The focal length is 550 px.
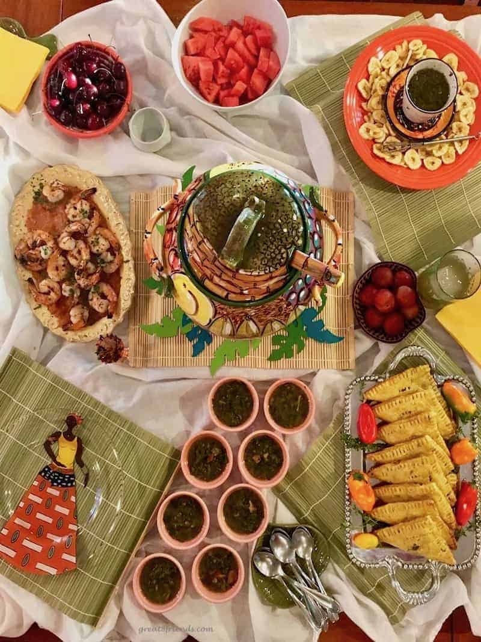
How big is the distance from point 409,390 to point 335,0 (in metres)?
1.06

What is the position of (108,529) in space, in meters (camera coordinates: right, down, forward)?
(-0.31, 0.49, 1.29)

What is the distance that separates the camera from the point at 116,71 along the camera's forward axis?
1.37 m

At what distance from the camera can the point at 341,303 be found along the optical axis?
139cm

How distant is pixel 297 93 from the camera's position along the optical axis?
144cm

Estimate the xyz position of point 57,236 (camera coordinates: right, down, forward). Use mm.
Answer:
(-452, -208, 1362)

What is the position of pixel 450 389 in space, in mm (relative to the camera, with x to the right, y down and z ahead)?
(499, 163, 1310)

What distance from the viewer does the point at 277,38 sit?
53.8 inches

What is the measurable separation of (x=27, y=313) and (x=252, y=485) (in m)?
0.69

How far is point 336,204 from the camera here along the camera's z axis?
142cm

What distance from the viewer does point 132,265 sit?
134 centimetres

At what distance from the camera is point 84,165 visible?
1.41 metres

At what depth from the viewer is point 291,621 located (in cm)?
130

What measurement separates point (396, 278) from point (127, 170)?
0.73m

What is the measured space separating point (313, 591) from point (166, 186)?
1042mm

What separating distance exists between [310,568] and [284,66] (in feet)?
3.92

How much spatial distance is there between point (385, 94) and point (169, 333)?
784mm

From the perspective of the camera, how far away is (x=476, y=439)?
1325 mm
